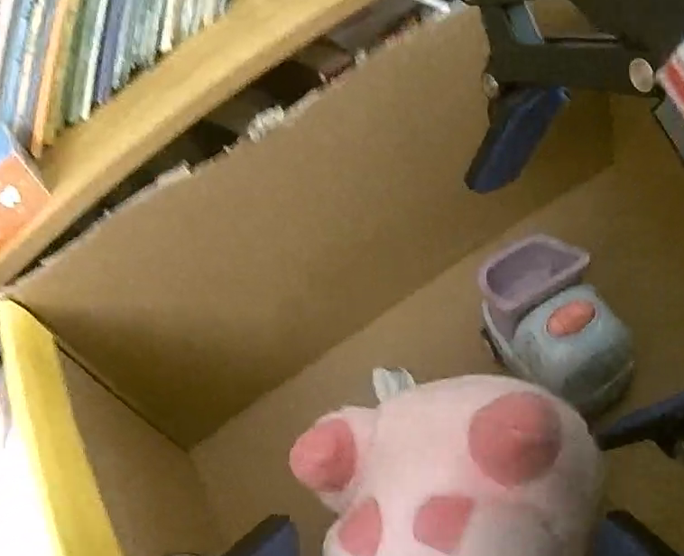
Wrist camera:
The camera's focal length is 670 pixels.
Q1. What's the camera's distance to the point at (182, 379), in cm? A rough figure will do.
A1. 25 cm

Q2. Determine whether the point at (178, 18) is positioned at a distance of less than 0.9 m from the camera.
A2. yep

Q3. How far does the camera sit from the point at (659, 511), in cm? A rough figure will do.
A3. 20 cm

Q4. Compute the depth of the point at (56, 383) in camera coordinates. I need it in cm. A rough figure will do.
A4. 20 cm

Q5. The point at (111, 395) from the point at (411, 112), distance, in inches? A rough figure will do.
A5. 6 in

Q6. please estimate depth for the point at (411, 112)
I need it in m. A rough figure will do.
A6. 0.22 m

